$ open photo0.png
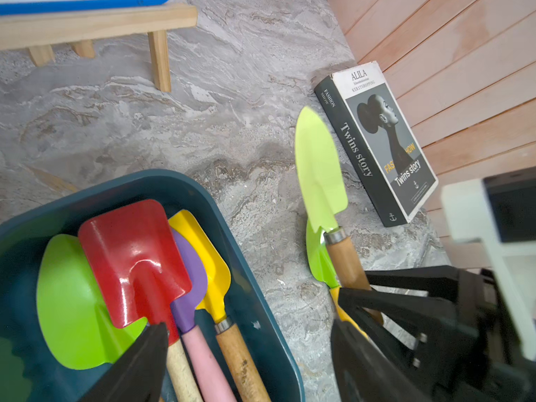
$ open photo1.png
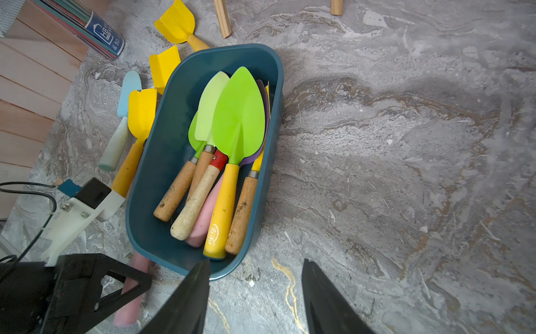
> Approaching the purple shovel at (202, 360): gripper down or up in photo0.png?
down
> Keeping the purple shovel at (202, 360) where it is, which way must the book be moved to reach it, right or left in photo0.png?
left
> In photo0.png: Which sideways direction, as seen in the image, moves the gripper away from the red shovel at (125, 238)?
right
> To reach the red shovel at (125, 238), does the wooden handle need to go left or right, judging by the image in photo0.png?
left
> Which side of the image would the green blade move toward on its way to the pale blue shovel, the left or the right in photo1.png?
left
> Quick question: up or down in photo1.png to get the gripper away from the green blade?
down
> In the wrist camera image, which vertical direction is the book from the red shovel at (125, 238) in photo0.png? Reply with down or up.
up
